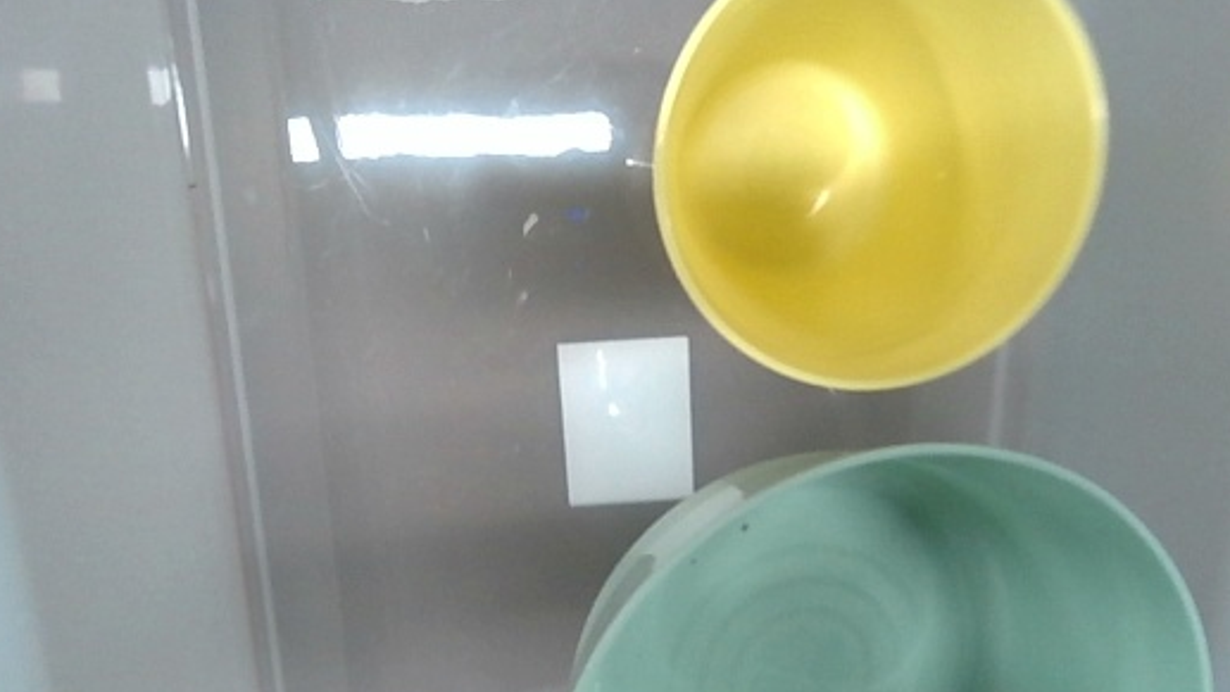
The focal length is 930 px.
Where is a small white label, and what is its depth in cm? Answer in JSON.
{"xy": [631, 419], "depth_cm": 25.4}
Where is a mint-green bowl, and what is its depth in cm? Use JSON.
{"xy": [921, 688], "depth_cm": 20.2}
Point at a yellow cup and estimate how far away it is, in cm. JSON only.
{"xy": [881, 143], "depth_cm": 23.1}
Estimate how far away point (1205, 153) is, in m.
0.238
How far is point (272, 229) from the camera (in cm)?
23.7
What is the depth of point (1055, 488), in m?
0.158
